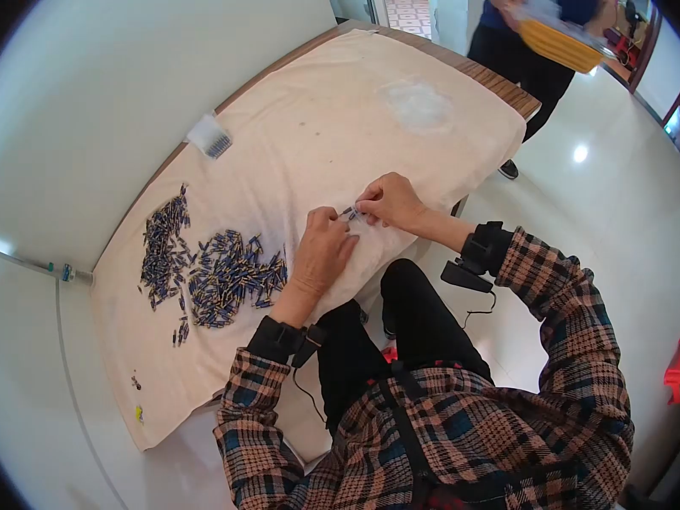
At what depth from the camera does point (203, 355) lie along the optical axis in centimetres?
43.1

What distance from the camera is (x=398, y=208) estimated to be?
331 millimetres

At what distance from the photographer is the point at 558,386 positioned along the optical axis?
0.520 feet

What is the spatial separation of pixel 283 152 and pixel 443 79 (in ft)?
1.293

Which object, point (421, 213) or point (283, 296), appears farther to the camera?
point (283, 296)

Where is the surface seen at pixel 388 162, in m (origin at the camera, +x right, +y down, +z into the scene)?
(0.084, -0.162, 0.432)

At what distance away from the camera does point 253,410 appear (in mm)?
292

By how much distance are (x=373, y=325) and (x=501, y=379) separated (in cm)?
66.8

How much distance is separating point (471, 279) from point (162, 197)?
770 millimetres

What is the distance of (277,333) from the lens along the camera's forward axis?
13.07 inches

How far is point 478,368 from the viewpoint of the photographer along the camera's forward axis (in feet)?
1.659

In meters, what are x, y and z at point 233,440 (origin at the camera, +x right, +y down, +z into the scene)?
(-0.132, 0.225, 0.240)

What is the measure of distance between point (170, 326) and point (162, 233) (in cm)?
23.7

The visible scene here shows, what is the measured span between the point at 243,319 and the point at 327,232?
22.4 centimetres

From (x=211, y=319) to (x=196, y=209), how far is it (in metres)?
0.265

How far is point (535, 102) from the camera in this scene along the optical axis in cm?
39.4

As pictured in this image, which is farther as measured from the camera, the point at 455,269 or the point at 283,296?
the point at 283,296

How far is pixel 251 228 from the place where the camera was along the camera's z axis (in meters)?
0.474

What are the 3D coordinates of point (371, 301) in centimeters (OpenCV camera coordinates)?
(13.9, 20.2, 112.8)

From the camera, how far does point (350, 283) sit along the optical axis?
404mm
